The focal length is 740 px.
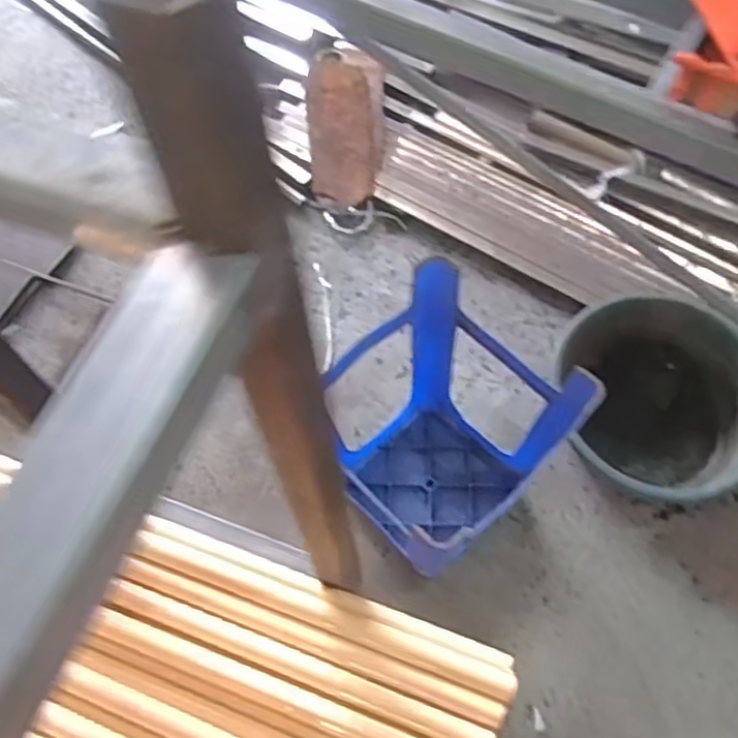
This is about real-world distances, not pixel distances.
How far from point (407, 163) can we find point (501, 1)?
1.697 feet

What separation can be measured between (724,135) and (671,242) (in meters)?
0.750

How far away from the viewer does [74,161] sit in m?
0.332

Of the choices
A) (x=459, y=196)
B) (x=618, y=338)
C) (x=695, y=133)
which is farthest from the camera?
(x=459, y=196)

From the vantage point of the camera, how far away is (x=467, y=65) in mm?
1045

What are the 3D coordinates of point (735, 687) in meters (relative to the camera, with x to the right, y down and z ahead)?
(0.628, 0.546, 1.239)

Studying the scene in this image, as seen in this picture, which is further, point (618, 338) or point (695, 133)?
point (618, 338)

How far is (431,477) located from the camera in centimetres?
141.0

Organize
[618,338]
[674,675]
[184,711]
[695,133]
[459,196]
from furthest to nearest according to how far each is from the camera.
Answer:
[459,196] → [618,338] → [674,675] → [695,133] → [184,711]

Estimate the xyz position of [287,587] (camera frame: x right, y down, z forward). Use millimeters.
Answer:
(-91, 248, 847)

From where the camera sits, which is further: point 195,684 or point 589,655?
point 589,655

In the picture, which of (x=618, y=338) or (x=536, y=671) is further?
(x=618, y=338)

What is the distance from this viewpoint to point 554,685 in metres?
1.245

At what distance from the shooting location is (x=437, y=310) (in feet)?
3.944

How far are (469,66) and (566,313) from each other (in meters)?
0.692

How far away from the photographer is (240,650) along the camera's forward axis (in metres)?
0.814

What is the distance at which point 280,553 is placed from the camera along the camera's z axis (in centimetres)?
92.3

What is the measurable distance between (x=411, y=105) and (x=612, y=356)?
33.37 inches

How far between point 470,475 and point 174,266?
1.179 meters

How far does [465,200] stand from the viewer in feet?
5.749

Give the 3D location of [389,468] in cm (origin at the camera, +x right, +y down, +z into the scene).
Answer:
(3.9, 19.0, 141.2)

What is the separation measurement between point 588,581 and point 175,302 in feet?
3.856

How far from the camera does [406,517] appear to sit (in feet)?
4.516
